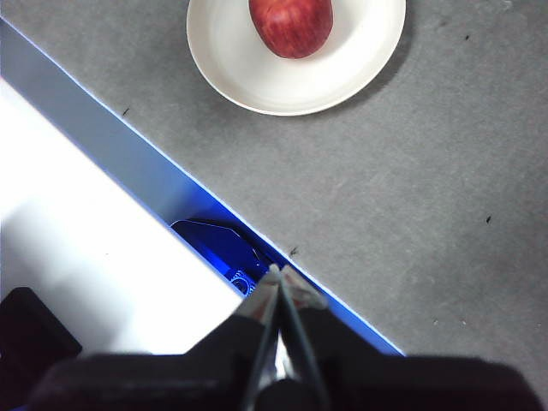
the spot at pixel [17, 317] z-depth (mm) = 365
larger camera distance the spot at pixel [485, 329] or the spot at pixel [262, 157] = spot at pixel [262, 157]
depth reading for the spot at pixel [477, 28] (mm) = 347
depth reading for the spot at pixel [467, 224] (mm) = 319
farther from lens, the spot at pixel [317, 318] or the spot at pixel [204, 161] = spot at pixel [204, 161]
real distance the spot at pixel [317, 318] to the spot at pixel [204, 161] (mm) = 289
